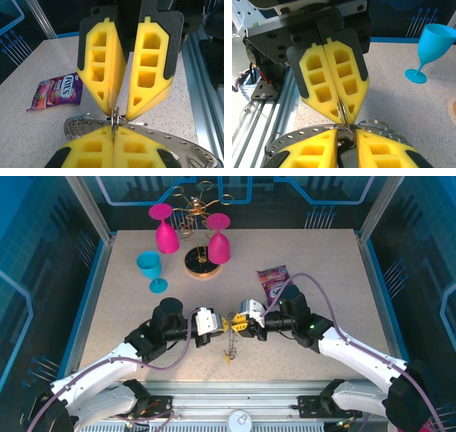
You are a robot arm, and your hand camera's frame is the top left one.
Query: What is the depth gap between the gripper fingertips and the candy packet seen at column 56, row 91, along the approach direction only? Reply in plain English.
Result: I'd say 11 in.
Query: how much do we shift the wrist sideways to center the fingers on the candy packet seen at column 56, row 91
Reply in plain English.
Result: For the candy packet seen at column 56, row 91: 7 in to the left.
